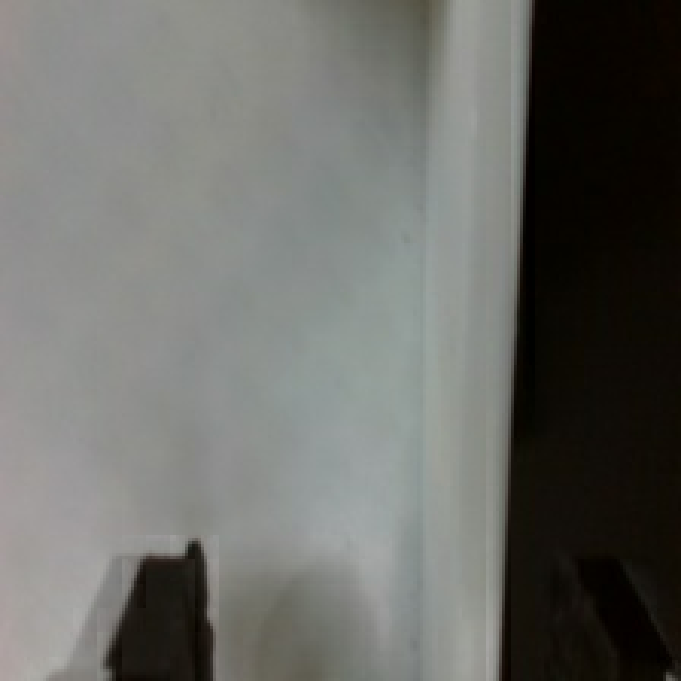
Input: Can you tell if the point at <211, 250> is more than 10 cm away from the camera? Write 1 for yes and 0 for no.
Output: 0
Input: Tell me the distance from the viewpoint to the point at <612, 503>. Report lengths in cm.
Output: Looks like 10.0 cm.
Input: Is the point at <512, 469> less than 7 cm from the camera? Write 1 for yes and 0 for no.
Output: 0
Input: How far into the scene is the point at <566, 92>, counting from the camera in cm?
Output: 8.4 cm or so.
